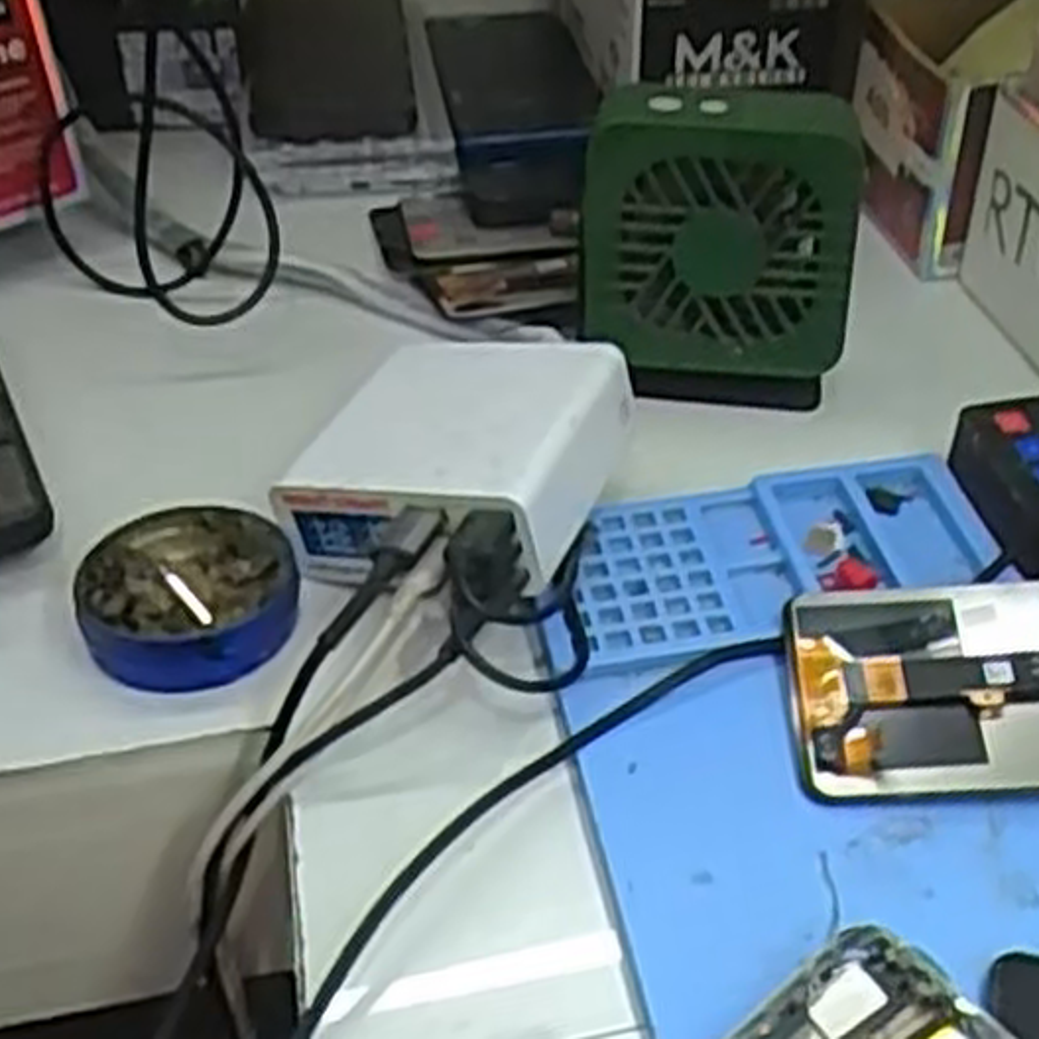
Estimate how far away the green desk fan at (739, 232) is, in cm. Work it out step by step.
Edges: (722, 89), (722, 377)
Physical size: about 10.3 cm
Size in pixels = 377 - 89 = 288 px
Focal length: about 1440 px
Depth = focal length * physical size / size in pixels = 1440 * 10.3 / 288 = 51.5 cm
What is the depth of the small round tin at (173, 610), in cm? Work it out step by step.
Edges: (72, 593), (300, 593)
Physical size: about 6.8 cm
Size in pixels = 300 - 72 = 228 px
Depth = focal length * physical size / size in pixels = 1440 * 6.8 / 228 = 42.9 cm
